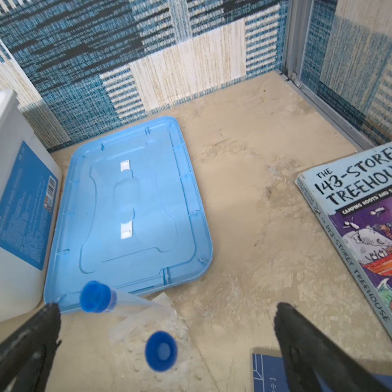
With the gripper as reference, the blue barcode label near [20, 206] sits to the left.
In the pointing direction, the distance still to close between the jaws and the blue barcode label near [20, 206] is 222 millimetres.
